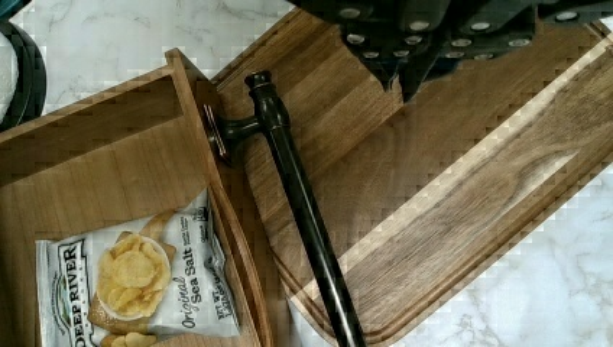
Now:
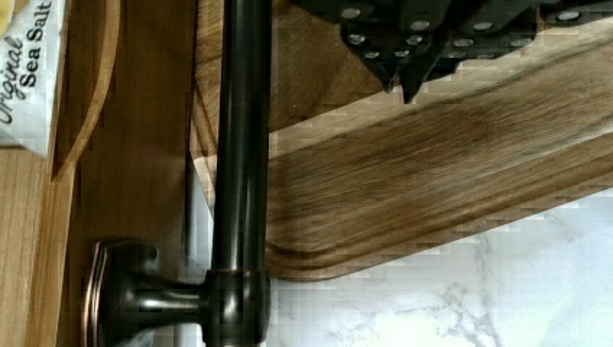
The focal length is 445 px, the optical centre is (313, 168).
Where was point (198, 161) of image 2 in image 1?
[293, 298]
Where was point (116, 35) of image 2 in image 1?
[253, 267]
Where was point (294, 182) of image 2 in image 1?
[354, 291]
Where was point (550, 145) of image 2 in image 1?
[487, 222]
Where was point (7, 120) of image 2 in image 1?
[191, 326]
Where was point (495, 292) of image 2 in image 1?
[487, 312]
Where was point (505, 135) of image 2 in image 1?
[461, 224]
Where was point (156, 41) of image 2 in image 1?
[258, 249]
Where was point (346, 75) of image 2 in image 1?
[360, 217]
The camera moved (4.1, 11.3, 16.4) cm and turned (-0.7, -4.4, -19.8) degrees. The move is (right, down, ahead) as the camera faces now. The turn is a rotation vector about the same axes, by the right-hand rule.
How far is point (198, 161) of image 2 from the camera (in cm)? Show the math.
In image 1: (293, 298)
Lens distortion: small
Without the rotation = (293, 298) rotated by (0.7, 4.4, 19.8) degrees = (285, 283)
Parallax in y = 283 - 161 = 122 px
Pixels from centre = 283 - 168 = 115 px
Depth = (focal length * move down - pixels from centre * move ahead) / parallax = (445 * 11.3 - 115 * 16.4) / 122 = (5028.5 - 1886) / 122 = 3142.5 / 122 = 25.8 cm
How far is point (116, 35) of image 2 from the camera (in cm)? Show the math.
In image 1: (253, 267)
Lens distortion: small
Without the rotation = (253, 267) rotated by (0.7, 4.4, 19.8) degrees = (258, 240)
Parallax in y = 240 - 35 = 205 px
Pixels from centre = 240 - 168 = 72 px
Depth = (focal length * move down - pixels from centre * move ahead) / parallax = (445 * 11.3 - 72 * 16.4) / 205 = (5028.5 - 1180.8) / 205 = 3847.7 / 205 = 18.8 cm
